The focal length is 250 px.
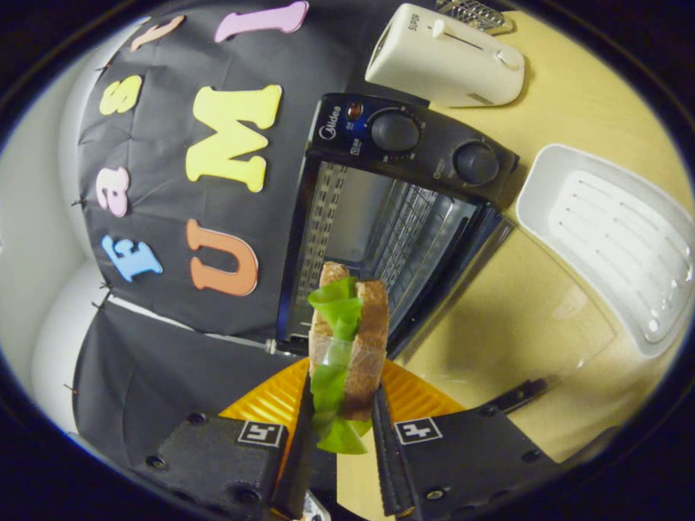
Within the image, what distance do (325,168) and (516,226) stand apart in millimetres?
176

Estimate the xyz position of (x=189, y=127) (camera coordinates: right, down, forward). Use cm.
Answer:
(-47.5, -47.0, 51.7)

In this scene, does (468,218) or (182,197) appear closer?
(468,218)

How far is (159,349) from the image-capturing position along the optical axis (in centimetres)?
82.0

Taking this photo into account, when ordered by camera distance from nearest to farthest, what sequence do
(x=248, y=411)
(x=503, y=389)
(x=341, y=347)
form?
1. (x=248, y=411)
2. (x=341, y=347)
3. (x=503, y=389)

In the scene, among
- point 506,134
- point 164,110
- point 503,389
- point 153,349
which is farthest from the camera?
point 153,349

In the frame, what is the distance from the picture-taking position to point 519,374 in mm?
133

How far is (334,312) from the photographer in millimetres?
106

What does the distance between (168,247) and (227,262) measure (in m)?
0.271

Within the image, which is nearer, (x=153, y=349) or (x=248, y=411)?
(x=248, y=411)

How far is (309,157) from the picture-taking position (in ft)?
0.558

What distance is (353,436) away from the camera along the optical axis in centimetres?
9.2

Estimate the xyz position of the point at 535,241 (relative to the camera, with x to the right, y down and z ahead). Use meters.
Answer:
(0.152, -0.018, 0.152)

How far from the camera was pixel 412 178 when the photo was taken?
180 millimetres

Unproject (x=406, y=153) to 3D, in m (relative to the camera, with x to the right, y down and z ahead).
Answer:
(0.045, -0.091, 0.164)

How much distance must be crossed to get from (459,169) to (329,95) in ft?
0.390

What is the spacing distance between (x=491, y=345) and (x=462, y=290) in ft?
0.273

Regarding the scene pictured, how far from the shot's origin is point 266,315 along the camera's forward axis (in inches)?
36.99

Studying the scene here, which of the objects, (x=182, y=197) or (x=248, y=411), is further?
(x=182, y=197)

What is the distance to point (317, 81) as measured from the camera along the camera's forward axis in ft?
1.487

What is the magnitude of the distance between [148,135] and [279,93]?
1.629 ft

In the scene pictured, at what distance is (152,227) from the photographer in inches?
27.50

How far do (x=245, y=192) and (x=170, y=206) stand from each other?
309 millimetres
